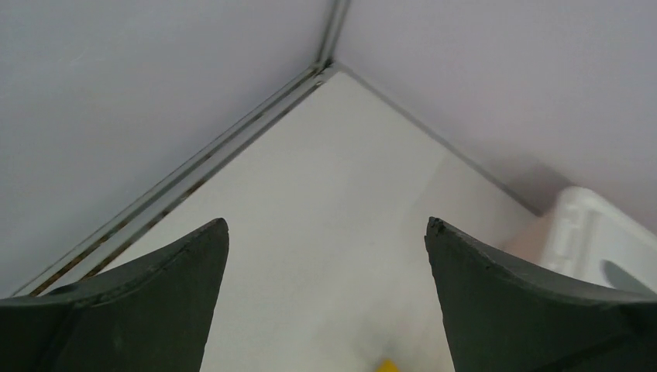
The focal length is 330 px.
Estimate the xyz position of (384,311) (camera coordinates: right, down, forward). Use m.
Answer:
(0.074, 0.169, 0.449)

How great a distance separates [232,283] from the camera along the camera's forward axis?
418mm

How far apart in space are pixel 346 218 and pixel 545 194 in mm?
369

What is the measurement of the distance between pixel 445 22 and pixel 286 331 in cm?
49.1

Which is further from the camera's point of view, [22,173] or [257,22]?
[257,22]

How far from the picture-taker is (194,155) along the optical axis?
51.5 cm

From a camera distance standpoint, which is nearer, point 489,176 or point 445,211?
point 445,211

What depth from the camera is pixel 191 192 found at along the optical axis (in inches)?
18.39

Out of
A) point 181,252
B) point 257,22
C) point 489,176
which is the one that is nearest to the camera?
point 181,252

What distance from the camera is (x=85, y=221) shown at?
40.9 centimetres

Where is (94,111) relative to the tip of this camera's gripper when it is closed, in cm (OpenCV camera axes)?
(-22.7, -9.2, 17.1)

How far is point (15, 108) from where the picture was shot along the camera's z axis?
0.260m

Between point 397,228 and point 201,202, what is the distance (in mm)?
290

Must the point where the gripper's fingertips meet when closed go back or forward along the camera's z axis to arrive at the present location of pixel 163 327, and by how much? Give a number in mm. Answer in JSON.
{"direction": "back", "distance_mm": 58}

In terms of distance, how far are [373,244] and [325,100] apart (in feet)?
0.901

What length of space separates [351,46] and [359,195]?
29.7 centimetres

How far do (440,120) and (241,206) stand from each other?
1.282 ft

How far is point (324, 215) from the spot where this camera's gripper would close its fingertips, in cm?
34.5

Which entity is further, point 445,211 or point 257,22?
point 445,211

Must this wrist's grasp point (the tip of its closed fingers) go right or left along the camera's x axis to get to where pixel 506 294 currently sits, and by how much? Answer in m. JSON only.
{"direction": "right", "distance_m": 0.045}

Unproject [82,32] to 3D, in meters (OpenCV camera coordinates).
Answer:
(-0.198, -0.123, 0.263)

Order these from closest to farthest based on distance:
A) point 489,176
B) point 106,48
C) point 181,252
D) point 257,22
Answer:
1. point 181,252
2. point 106,48
3. point 257,22
4. point 489,176

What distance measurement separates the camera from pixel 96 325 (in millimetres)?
65

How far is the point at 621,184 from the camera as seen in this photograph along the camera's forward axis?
0.499 meters

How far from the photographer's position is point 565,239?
15.25 inches

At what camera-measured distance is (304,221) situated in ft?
1.578

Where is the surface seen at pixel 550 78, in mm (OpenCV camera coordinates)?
(310, -153, 464)
